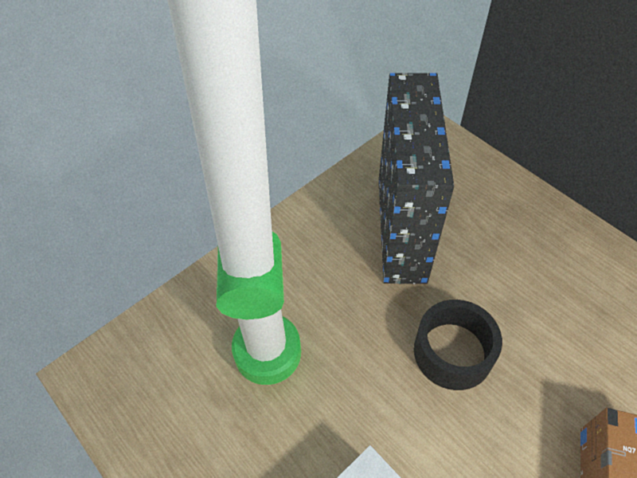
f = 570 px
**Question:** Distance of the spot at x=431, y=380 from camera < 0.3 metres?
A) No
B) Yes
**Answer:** A

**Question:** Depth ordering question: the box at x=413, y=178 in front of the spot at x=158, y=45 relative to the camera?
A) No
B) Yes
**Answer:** B

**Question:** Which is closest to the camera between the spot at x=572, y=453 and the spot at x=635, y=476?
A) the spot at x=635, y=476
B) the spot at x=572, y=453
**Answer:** A

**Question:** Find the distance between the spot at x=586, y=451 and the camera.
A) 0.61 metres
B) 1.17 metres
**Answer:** A

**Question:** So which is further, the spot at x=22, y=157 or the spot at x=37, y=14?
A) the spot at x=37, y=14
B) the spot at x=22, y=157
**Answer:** A

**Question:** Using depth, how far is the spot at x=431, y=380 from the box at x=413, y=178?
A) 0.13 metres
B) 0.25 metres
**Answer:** B

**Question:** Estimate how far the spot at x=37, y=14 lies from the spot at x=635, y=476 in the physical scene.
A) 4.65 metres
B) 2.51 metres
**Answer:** B

